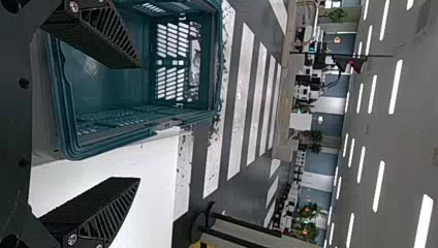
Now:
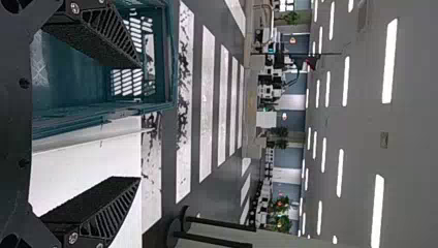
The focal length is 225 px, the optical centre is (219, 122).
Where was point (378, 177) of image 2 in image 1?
[426, 198]
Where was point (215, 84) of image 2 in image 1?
[251, 82]
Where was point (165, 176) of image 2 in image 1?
[195, 171]
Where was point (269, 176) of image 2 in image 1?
[298, 179]
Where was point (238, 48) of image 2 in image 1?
[277, 46]
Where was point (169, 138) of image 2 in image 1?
[202, 135]
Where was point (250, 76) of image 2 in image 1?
[287, 76]
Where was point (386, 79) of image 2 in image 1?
out of view
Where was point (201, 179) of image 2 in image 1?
[230, 176]
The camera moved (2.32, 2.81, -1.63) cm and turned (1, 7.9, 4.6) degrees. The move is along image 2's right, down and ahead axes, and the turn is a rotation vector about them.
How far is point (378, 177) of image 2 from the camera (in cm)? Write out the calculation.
In image 1: (426, 198)
Lens distortion: small
Without the rotation = (426, 198) rotated by (-1, -7.9, -4.6) degrees = (381, 180)
Parallax in x = 381 − 378 = 3 px, too small to triangulate
Depth ≈ 357.6 cm
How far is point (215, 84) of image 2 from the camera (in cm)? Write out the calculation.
In image 1: (251, 82)
Lens distortion: small
Without the rotation = (251, 82) rotated by (-1, -7.9, -4.6) degrees = (217, 85)
Parallax in x = 217 − 215 = 2 px, too small to triangulate
Depth ≈ 376.6 cm
